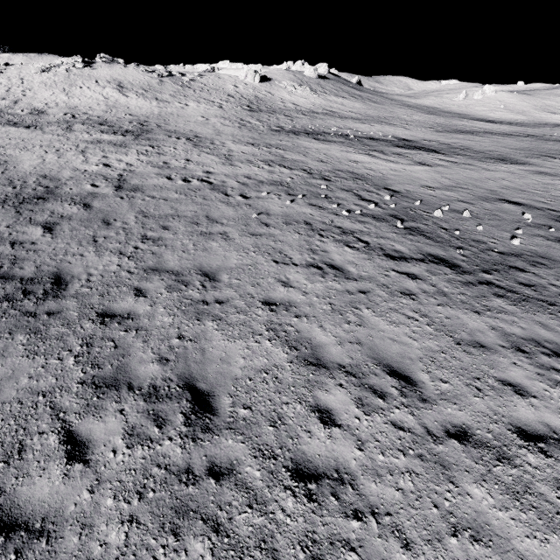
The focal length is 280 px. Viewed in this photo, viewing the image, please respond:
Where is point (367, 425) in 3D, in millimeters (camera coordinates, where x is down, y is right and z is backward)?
(2618, 1580, -5031)

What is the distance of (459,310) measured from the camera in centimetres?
776

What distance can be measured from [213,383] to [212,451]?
128 centimetres

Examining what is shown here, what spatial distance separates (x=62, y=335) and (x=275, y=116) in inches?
1596

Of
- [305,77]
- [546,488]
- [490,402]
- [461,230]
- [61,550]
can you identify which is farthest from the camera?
[305,77]

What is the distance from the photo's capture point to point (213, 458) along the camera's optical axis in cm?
446

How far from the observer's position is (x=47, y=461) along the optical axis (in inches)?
169

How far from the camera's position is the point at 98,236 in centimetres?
1024

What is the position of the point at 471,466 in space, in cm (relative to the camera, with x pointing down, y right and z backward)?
(304, 311, -456)

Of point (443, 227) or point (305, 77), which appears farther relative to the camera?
point (305, 77)

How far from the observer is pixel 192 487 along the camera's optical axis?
413 centimetres

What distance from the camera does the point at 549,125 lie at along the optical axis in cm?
5525

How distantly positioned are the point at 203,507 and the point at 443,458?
3852mm

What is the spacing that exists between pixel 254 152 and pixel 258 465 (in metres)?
21.8

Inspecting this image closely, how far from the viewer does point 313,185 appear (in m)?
16.3

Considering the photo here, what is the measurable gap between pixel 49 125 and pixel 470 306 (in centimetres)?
3529

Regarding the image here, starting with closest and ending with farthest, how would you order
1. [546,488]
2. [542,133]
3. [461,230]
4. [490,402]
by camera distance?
[546,488], [490,402], [461,230], [542,133]

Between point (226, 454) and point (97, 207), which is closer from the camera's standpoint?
point (226, 454)

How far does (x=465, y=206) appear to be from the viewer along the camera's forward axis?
48.5ft

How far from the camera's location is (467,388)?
5.73 metres

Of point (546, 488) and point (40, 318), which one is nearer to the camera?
point (546, 488)

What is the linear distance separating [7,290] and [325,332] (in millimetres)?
8577

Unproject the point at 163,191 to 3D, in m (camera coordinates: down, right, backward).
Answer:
(-4.55, -5.98, -14.34)
